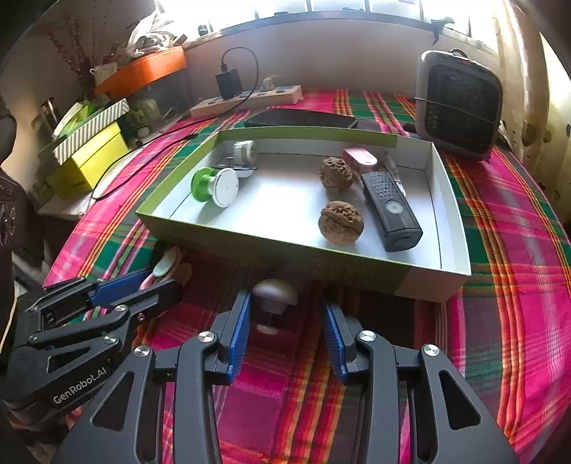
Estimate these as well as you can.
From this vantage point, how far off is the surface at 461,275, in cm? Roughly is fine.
9 centimetres
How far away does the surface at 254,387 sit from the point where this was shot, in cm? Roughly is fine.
10 centimetres
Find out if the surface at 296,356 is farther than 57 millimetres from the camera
Yes
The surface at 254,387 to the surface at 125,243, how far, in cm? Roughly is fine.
20 centimetres
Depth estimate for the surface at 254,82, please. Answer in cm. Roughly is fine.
48 centimetres
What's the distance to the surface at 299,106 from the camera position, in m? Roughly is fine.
0.36 metres
